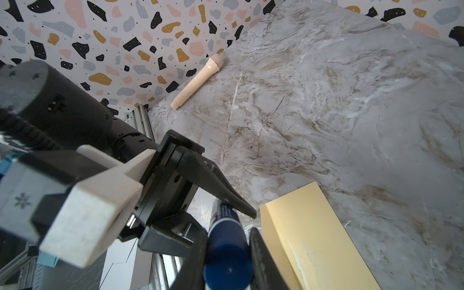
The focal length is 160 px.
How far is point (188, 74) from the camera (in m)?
0.698
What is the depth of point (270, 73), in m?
0.489
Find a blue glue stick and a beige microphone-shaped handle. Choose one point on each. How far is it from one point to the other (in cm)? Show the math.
Blue glue stick: at (226, 240), depth ≈ 8.2 cm
Beige microphone-shaped handle: at (199, 83), depth ≈ 56.6 cm
Offset in the image plane ≈ 26.1 cm
Depth offset = 56.6 - 8.2 = 48.4 cm
Distance = sqrt(offset in the image plane^2 + depth offset^2) = sqrt(26.1^2 + 48.4^2) = 55.0 cm
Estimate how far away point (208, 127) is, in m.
0.493
